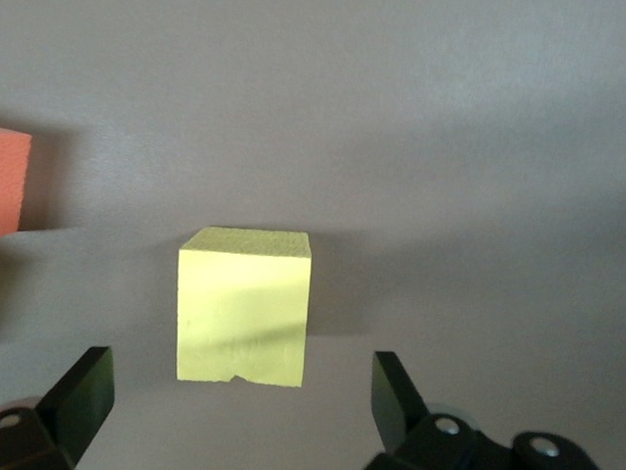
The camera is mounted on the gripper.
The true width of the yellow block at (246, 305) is 2.4 in.
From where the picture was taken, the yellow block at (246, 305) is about 7.8 in away.
